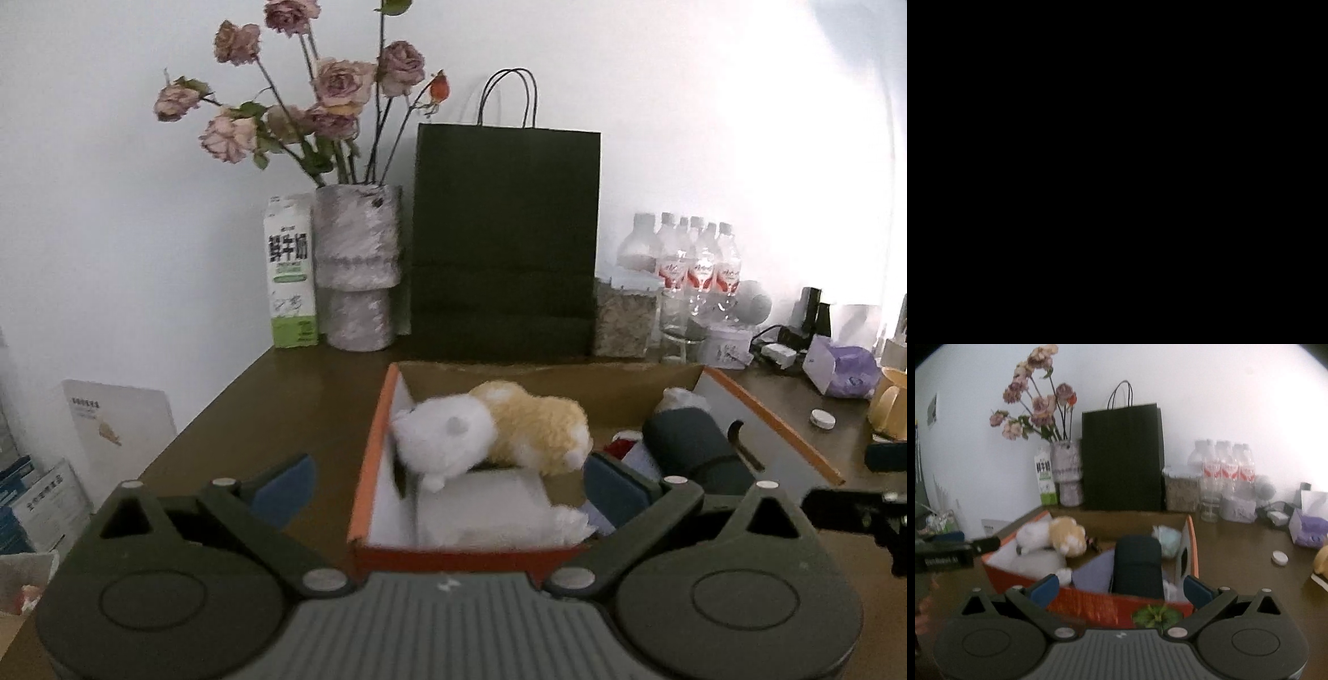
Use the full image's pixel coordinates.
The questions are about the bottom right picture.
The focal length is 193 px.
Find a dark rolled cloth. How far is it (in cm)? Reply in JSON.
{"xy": [1137, 566], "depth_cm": 26.4}
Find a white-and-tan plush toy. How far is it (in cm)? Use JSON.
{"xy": [1054, 536], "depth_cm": 32.1}
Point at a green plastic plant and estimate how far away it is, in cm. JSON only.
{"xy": [1156, 615], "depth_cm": 19.3}
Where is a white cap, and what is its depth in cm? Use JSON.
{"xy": [1279, 557], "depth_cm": 30.5}
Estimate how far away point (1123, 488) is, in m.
0.589
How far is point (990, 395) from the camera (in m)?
0.679
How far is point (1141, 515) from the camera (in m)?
0.393
